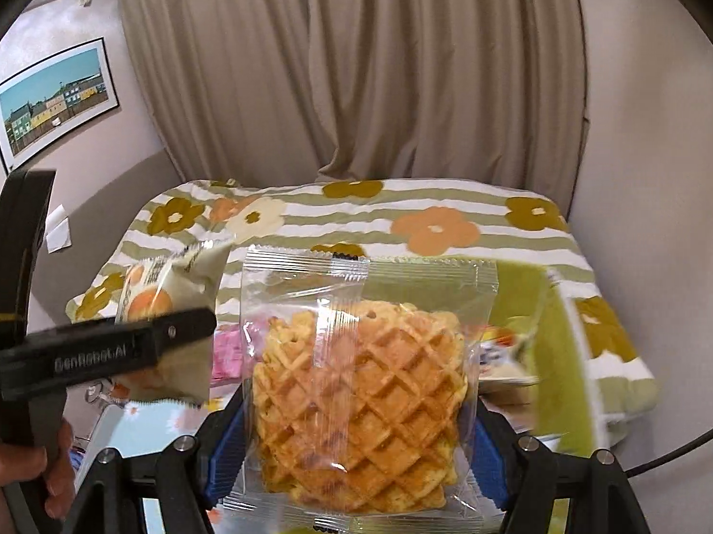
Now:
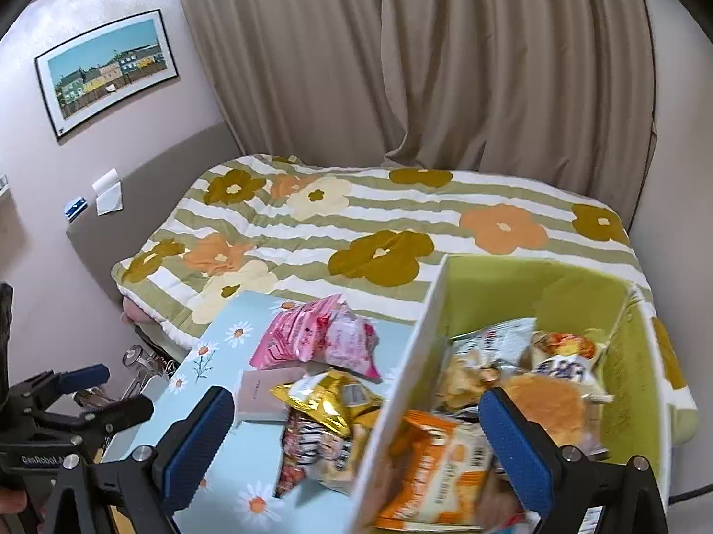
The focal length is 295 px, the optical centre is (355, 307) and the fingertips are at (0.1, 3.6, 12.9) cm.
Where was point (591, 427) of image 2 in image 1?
[522, 410]
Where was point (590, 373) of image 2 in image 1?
[510, 358]
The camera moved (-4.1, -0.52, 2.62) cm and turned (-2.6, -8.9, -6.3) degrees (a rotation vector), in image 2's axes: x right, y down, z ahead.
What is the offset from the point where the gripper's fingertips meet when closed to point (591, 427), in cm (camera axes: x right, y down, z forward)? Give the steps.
In image 1: (522, 410)
Lens distortion: too large to triangulate
Depth by eye ~ 16.6 cm
Right of the camera ~ 19.2 cm
Down from the camera ~ 9.7 cm
Offset = (right, down, depth) - fingertips = (19.2, 9.7, 16.6) - (0.1, 3.6, 12.9) = (19.1, 6.1, 3.7) cm
Between the fingers? no
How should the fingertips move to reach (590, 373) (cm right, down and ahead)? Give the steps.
In image 1: (510, 358)
Lens distortion: too large to triangulate
Depth by eye ~ 22.0 cm
Right of the camera ~ 23.6 cm
Down from the camera ~ 6.6 cm
Offset = (right, down, depth) - fingertips = (23.6, 6.6, 22.0) - (0.1, 3.6, 12.9) = (23.5, 3.0, 9.1) cm
Between the fingers? no
